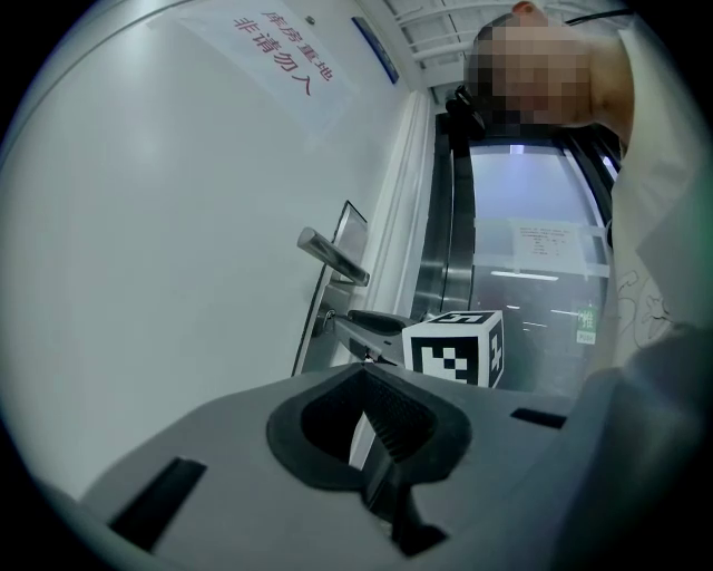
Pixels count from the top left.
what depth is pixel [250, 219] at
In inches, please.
about 6.3 inches

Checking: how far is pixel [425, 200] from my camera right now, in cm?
about 58.2 centimeters

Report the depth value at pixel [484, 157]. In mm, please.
about 701 millimeters

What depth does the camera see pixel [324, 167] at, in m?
about 0.231 meters

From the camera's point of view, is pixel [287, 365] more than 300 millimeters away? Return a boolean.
false

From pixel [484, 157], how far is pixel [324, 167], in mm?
about 1070 millimeters

